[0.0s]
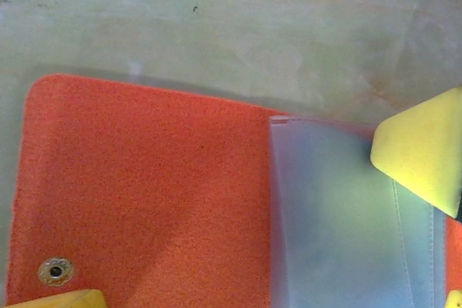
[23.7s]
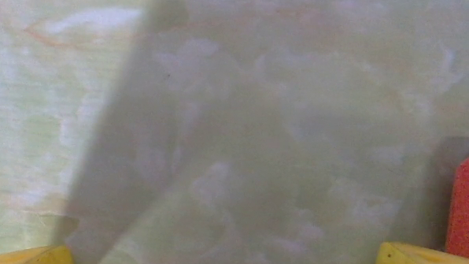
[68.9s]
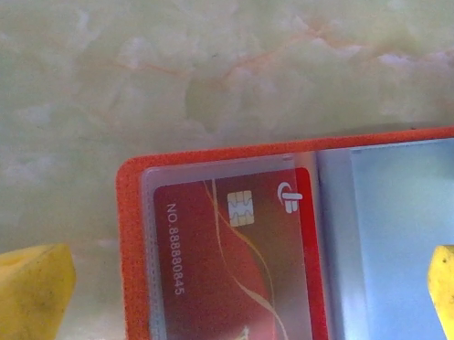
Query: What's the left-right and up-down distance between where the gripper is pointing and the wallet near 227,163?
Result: left: 0.3 inches, up: 0.1 inches
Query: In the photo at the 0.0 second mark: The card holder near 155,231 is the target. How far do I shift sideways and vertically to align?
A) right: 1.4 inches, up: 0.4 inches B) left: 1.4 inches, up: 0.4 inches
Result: B
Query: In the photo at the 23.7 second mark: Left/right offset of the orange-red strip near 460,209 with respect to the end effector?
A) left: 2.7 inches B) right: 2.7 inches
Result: B
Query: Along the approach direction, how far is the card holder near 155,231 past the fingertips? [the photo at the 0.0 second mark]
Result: 0.5 inches
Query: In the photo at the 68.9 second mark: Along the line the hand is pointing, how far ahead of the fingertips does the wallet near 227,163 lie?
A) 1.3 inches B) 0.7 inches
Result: A
